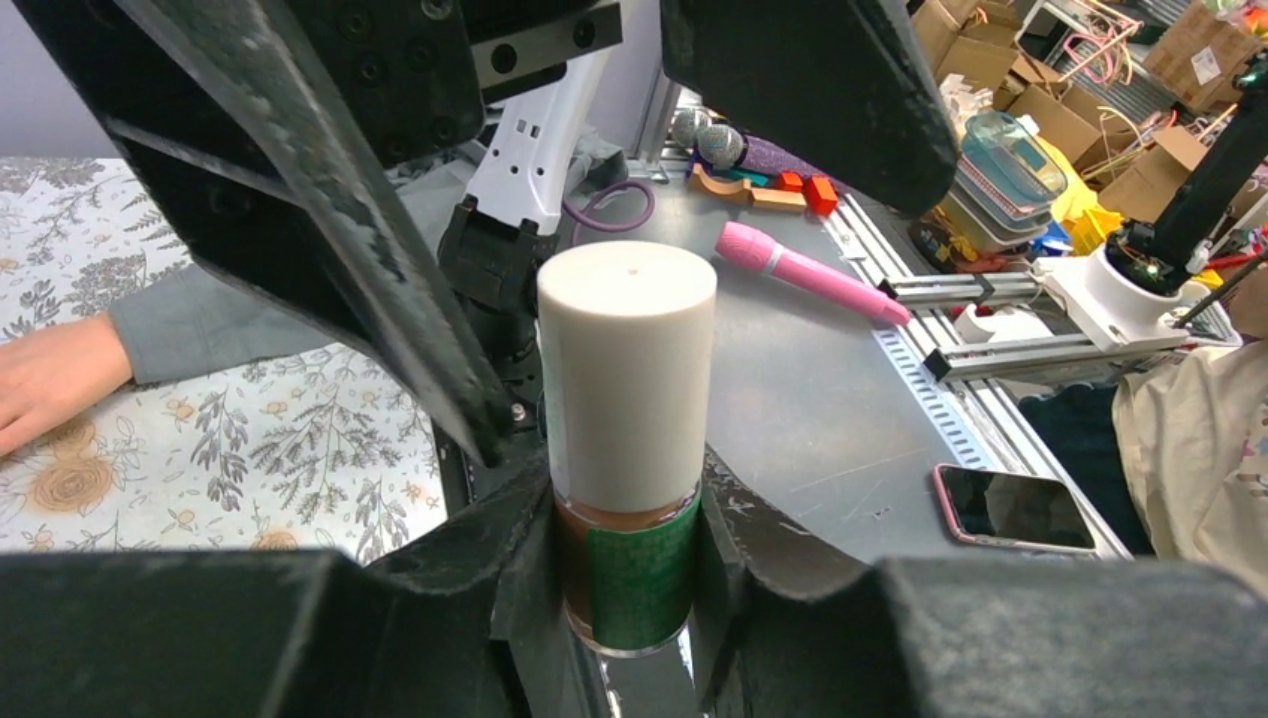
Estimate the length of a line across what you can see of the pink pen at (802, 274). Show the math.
True size ≈ 23.0 cm
Edges: (720, 233), (902, 324)
Size in pixels = √((902 - 720)² + (324 - 233)²) = 203 px
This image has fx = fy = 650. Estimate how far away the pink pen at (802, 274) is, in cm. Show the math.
Depth = focal length × true size / size in pixels = 650 × 23.0 / 203 = 73.6 cm
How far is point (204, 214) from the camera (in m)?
0.11
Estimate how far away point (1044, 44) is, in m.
3.52
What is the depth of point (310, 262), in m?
0.10
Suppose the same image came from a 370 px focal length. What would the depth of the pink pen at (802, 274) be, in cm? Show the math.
Depth = focal length × true size / size in pixels = 370 × 23.0 / 203 = 41.9 cm
